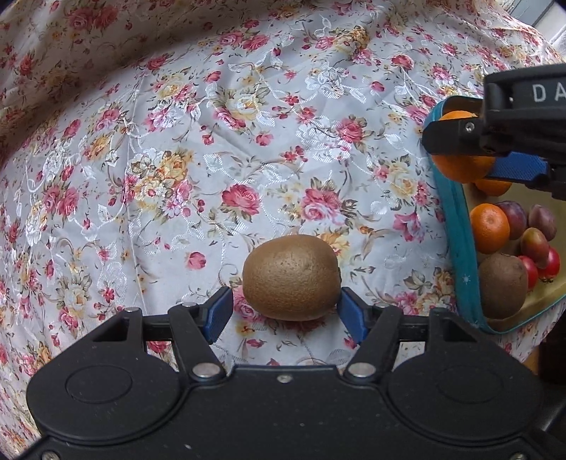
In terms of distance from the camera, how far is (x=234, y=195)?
18.6 cm

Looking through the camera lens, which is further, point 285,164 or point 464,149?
point 285,164

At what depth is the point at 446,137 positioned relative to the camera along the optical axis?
10.5 cm

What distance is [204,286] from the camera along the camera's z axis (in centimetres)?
17.4

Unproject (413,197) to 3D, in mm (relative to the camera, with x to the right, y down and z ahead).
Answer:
(102, -26, 192)

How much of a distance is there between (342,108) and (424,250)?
13.3cm

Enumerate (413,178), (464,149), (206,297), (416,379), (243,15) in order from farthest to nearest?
1. (243,15)
2. (413,178)
3. (206,297)
4. (464,149)
5. (416,379)

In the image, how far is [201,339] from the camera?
7.5cm

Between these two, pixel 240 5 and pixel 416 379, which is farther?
pixel 240 5

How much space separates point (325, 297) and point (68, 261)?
213 millimetres

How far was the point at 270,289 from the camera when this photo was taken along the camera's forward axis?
13.0cm

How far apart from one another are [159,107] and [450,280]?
0.29 meters

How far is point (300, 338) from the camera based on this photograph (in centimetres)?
17.0

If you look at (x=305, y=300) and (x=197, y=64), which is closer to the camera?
(x=305, y=300)

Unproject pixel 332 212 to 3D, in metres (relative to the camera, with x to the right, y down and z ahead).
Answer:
(0.033, -0.013, 0.187)

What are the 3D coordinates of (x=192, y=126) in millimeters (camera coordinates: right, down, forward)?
(-77, -86, 196)

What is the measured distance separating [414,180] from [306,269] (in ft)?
0.43

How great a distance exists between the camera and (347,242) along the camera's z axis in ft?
0.60

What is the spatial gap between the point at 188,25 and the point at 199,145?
0.17 metres

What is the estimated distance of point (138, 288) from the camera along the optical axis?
17.0 cm

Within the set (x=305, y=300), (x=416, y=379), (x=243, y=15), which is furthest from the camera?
(x=243, y=15)

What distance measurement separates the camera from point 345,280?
0.585 feet

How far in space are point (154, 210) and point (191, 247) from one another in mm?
42
